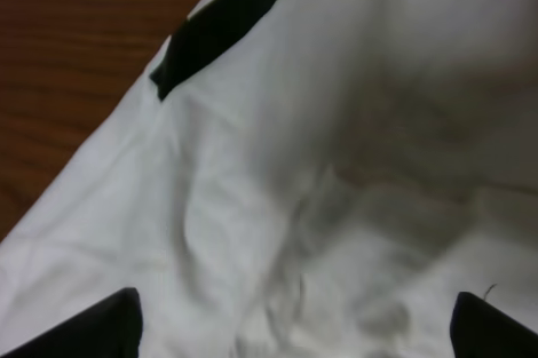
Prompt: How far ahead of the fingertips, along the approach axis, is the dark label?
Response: about 4.2 inches

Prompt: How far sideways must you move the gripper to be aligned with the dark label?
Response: left 1.5 inches

